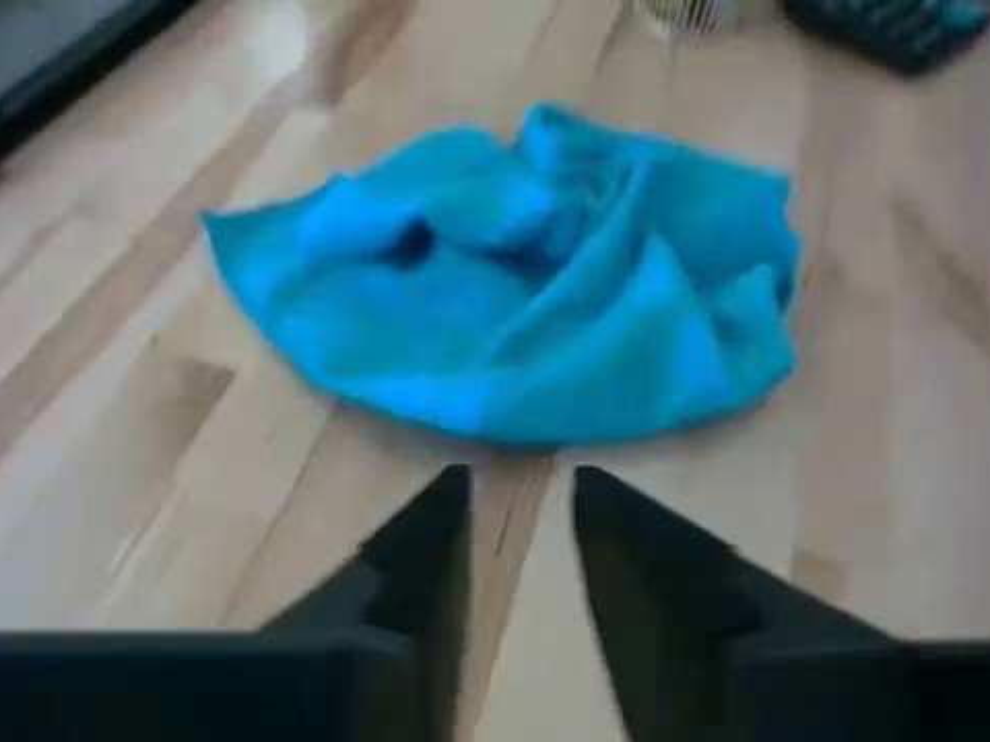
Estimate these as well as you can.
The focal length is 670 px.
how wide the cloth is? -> 264 millimeters.
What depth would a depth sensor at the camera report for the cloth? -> 326 millimeters.
